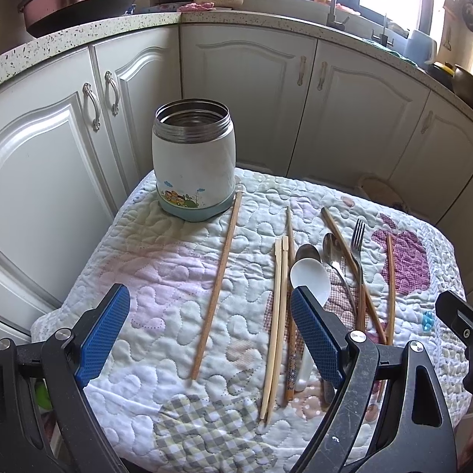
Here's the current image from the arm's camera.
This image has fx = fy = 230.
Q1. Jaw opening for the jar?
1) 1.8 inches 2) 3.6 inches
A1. 2)

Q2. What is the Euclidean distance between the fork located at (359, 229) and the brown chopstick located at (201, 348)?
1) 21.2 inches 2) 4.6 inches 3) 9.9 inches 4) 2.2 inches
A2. 3)

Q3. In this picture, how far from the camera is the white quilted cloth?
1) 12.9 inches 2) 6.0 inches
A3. 2)

